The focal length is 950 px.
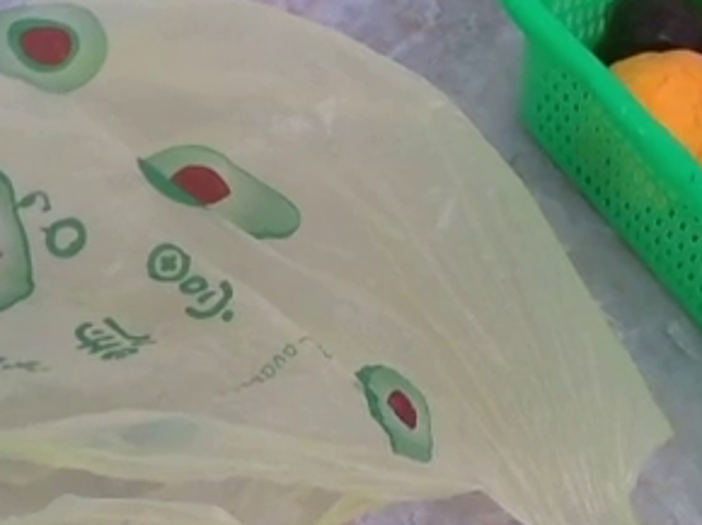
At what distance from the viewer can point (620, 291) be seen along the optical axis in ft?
1.474

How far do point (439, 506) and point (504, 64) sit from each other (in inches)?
10.01

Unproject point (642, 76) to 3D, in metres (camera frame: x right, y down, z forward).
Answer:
(0.129, -0.082, 0.425)

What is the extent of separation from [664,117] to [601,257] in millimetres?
76

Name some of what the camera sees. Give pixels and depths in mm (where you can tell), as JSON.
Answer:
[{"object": "plastic bag", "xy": [52, 439]}, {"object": "green basket", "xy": [635, 185], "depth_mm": 419}]

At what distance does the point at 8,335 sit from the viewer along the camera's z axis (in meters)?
0.347

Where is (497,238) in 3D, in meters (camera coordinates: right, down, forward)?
(0.061, -0.010, 0.401)

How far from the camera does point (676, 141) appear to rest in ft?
1.229

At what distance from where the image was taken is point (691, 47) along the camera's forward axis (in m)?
0.466

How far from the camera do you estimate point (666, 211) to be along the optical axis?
40.4 cm

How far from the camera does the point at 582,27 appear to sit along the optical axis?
1.649 ft

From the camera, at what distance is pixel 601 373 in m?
0.378

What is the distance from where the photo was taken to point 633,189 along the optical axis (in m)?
0.421

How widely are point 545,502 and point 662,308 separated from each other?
0.475 ft
